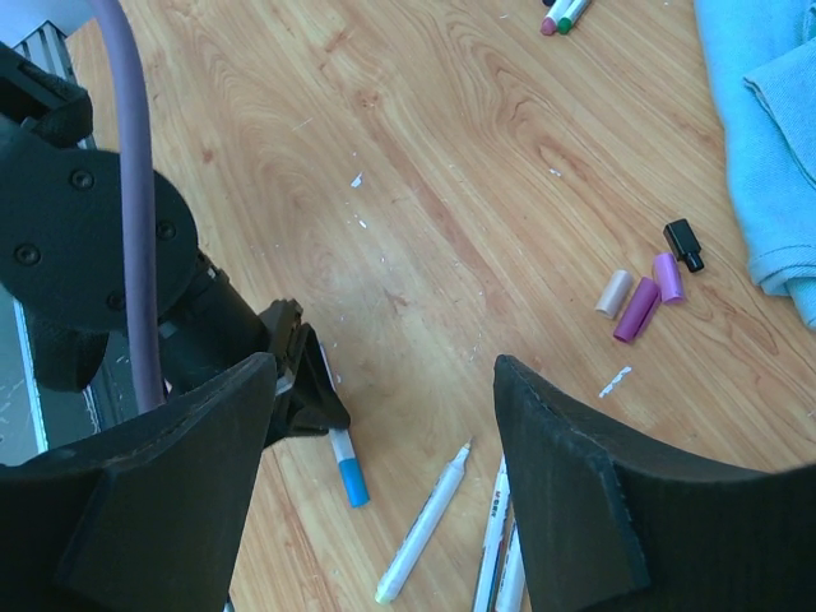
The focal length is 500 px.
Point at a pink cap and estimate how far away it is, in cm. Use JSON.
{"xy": [667, 273], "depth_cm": 30.5}
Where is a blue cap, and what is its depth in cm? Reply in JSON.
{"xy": [349, 466], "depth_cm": 33.2}
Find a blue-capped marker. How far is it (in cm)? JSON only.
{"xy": [341, 440], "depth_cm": 34.1}
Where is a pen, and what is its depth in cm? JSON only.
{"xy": [392, 580], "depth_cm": 30.0}
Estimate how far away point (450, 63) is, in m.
0.427
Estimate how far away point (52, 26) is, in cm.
67.5
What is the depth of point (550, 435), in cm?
9.4
